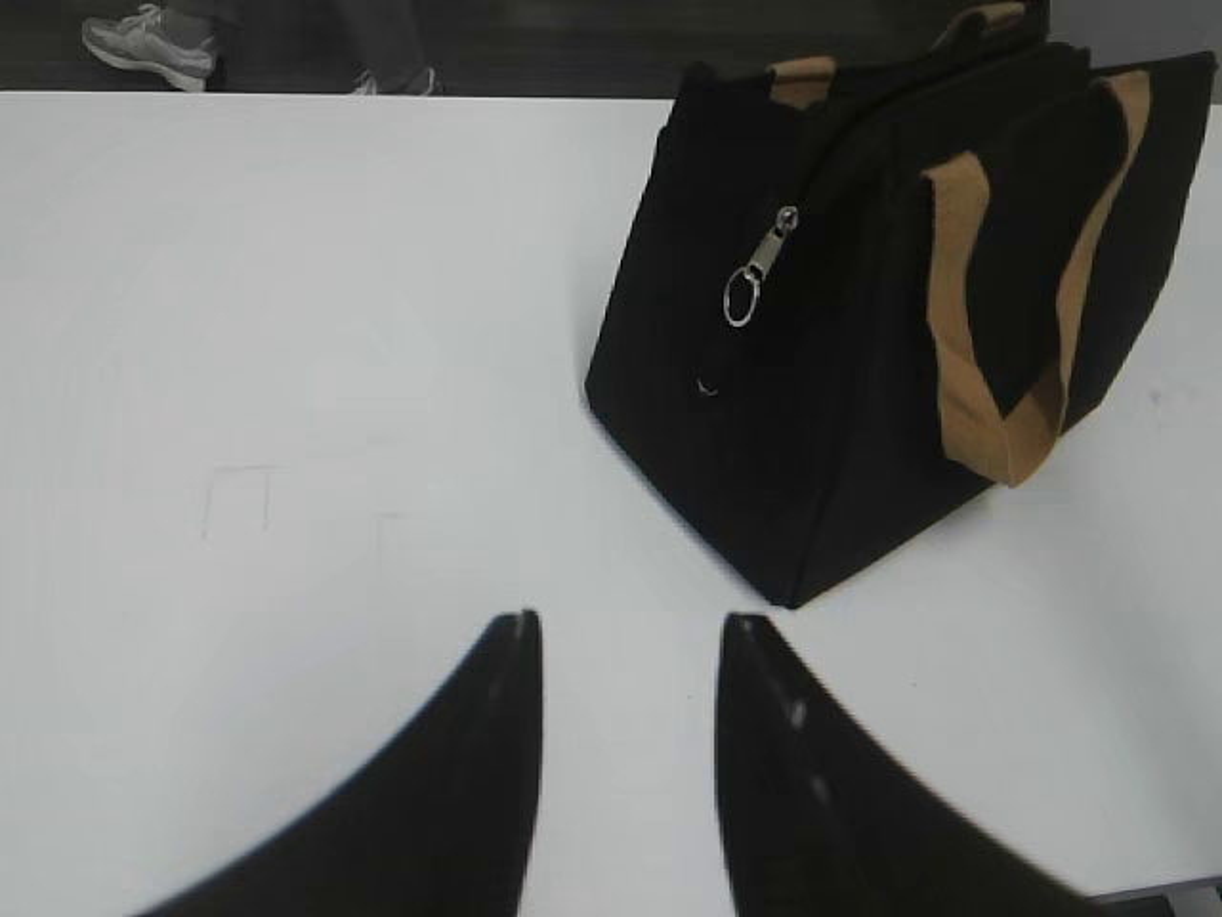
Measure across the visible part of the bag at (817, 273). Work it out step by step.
Real size ≈ 21.5 cm
Opposite edges: (636, 219), (1119, 365)
Apparent size = sqrt((1119 - 636)^2 + (365 - 219)^2) = 505 px
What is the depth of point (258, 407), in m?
0.476
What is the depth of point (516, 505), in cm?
44.6
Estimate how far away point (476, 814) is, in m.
0.076
